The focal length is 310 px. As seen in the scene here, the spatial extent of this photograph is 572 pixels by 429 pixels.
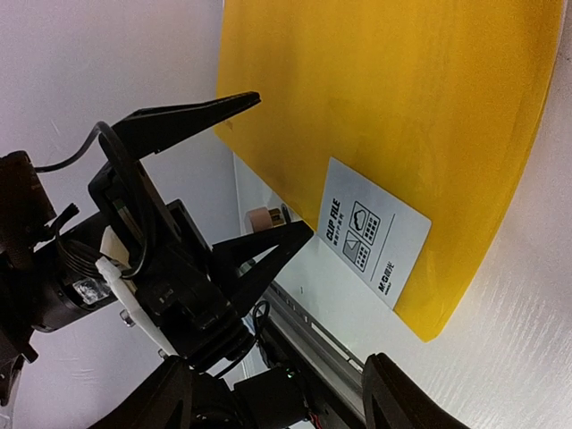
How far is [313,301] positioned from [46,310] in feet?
0.69

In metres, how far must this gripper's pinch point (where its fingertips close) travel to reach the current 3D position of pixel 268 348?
0.27

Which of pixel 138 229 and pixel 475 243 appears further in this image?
pixel 138 229

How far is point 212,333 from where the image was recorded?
0.09 metres

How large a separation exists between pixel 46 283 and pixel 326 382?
23.2cm

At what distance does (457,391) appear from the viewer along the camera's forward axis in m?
0.13

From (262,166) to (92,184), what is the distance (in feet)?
0.50

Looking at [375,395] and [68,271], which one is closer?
[375,395]

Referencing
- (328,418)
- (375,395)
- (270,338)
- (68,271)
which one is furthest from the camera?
(270,338)

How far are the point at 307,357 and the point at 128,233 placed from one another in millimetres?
204

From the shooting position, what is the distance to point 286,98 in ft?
0.70

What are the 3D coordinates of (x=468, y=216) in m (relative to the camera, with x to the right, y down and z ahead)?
(0.075, 0.001, 0.106)

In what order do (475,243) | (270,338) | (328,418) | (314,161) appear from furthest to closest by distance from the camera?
(270,338) → (328,418) → (314,161) → (475,243)

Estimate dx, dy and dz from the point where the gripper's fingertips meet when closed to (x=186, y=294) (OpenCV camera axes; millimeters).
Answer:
(-29, -27, 0)

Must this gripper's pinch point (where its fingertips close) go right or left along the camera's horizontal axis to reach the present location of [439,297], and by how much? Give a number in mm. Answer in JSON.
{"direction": "right", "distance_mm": 72}

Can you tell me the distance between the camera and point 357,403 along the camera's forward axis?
0.696 ft

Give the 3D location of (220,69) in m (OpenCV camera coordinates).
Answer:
(-0.065, -0.160, 0.308)

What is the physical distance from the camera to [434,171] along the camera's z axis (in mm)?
117

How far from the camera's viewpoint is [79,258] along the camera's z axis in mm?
148

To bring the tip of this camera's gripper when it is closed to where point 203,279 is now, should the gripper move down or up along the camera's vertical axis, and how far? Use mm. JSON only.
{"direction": "up", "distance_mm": 31}

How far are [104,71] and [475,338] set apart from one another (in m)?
0.39

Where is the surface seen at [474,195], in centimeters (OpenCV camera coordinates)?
(7.6, -0.8, 10.4)

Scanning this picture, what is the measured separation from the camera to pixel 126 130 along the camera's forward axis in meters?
0.13

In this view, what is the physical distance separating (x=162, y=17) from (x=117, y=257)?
293 mm

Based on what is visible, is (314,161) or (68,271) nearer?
(68,271)

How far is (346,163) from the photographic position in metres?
0.17

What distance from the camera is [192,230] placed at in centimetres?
20.9
